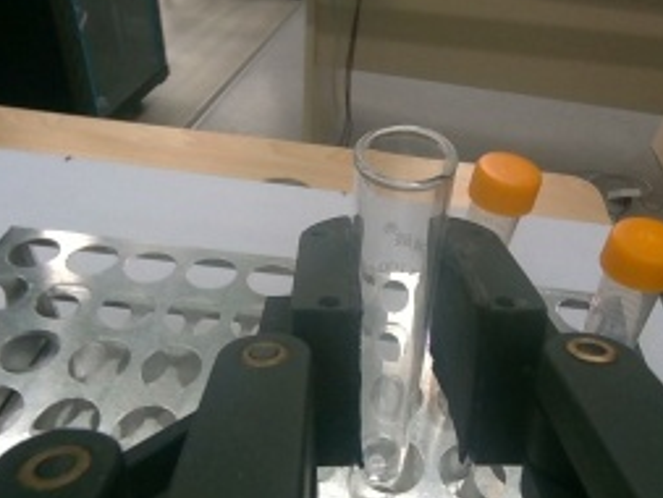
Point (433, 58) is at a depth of 1427 mm.
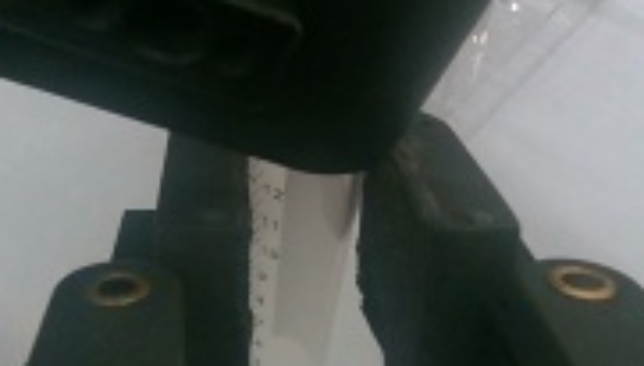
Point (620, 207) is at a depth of 263 mm.
